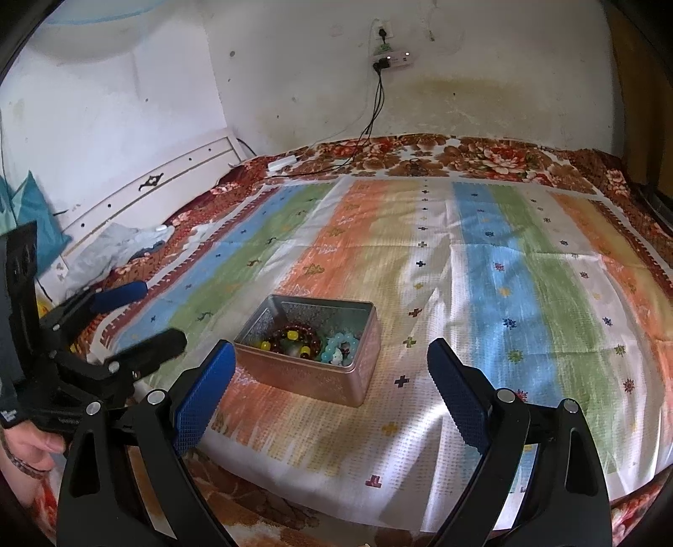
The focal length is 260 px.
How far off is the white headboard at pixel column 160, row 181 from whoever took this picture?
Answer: 92.1 centimeters.
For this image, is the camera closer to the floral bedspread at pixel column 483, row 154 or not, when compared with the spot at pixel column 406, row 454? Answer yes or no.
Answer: No.
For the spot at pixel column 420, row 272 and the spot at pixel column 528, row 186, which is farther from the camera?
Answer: The spot at pixel column 528, row 186.
